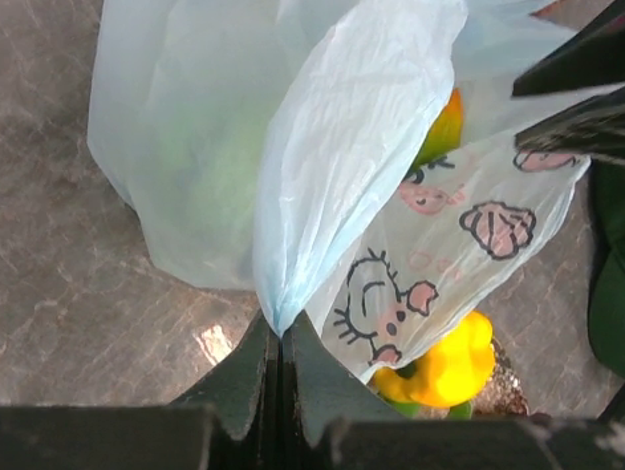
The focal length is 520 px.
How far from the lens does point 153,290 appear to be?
0.32 meters

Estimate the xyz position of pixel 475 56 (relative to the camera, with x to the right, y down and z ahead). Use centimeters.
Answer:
(10.8, -11.8, 35.2)

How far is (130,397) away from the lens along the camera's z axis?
1.002 ft

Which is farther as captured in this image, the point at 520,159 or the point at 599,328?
the point at 599,328

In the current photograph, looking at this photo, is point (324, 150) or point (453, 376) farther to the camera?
point (453, 376)

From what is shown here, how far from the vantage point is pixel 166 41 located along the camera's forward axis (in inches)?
8.47

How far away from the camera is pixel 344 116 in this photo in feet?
0.47

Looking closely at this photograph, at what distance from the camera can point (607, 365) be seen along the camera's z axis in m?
0.54

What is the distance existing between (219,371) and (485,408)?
39.8cm

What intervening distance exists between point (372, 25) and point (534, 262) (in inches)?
16.15

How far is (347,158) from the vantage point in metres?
0.14

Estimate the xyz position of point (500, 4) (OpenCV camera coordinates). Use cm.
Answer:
(12.1, -14.8, 34.2)

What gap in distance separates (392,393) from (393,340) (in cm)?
11.8

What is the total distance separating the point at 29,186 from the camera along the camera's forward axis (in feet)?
0.95

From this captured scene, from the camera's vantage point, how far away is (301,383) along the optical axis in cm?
9.1

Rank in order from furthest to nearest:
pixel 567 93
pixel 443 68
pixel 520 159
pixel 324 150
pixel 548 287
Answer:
pixel 548 287 → pixel 520 159 → pixel 567 93 → pixel 443 68 → pixel 324 150

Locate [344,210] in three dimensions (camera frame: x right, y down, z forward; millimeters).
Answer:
(8, -6, 135)

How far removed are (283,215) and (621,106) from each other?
0.18 m

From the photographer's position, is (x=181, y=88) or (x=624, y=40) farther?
(x=624, y=40)

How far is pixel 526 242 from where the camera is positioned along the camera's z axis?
0.29m

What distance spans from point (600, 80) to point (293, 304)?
9.15 inches

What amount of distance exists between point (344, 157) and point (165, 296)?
0.22 metres

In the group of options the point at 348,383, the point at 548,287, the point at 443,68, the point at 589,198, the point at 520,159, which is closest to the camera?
the point at 348,383
